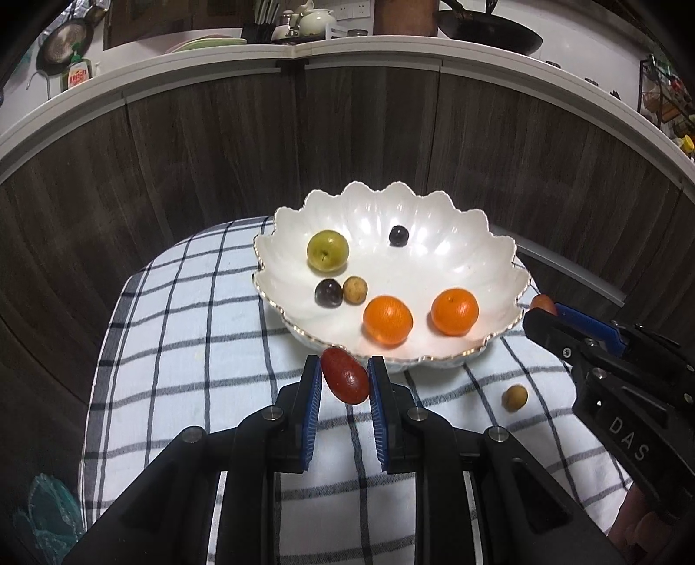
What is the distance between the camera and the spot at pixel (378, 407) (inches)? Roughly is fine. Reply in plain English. The estimated depth of the spot at pixel (378, 407) from the camera is 3 inches.
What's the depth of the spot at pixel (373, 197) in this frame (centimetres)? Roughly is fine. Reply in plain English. The estimated depth of the spot at pixel (373, 197) from the camera is 36 centimetres.
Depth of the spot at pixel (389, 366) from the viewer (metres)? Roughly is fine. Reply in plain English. The range from the camera to the spot at pixel (389, 366) is 0.17 metres.
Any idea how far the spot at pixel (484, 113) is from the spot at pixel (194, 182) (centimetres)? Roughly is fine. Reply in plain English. The vector from the spot at pixel (484, 113) to the spot at pixel (194, 182) has a length of 61 centimetres.
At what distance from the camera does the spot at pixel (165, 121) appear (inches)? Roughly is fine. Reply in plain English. From the viewpoint of this photo, the spot at pixel (165, 121) is 13 inches away.
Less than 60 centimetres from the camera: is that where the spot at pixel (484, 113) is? Yes.
